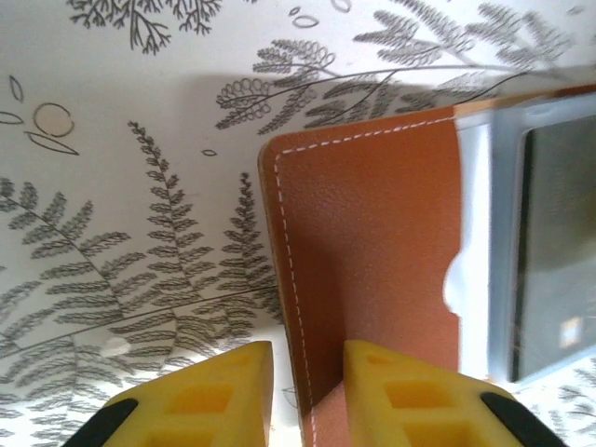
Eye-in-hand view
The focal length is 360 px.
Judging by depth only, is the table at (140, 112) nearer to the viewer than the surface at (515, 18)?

yes

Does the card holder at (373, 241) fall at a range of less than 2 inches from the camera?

no

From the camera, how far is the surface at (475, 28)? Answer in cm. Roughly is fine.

approximately 10 centimeters

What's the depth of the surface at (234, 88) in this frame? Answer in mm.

approximately 87 millimeters

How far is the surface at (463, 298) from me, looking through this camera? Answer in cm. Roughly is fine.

approximately 11 centimeters

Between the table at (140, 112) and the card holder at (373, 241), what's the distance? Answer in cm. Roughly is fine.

approximately 6 centimeters

